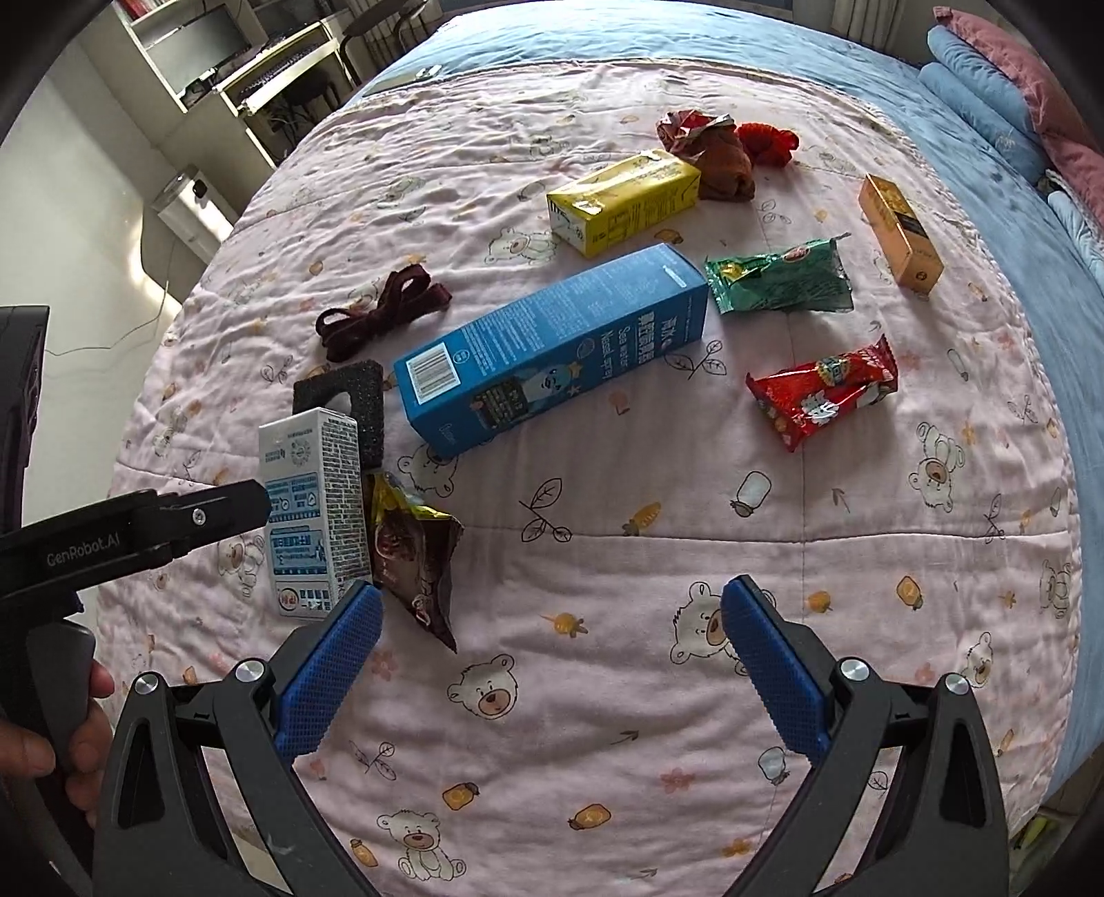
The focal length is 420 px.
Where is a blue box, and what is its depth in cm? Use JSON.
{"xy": [588, 328], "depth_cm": 20.3}
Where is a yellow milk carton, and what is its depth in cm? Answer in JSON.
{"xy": [599, 210], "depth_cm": 24.8}
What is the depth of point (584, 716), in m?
0.187
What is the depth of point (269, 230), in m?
0.384
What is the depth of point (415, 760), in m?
0.189
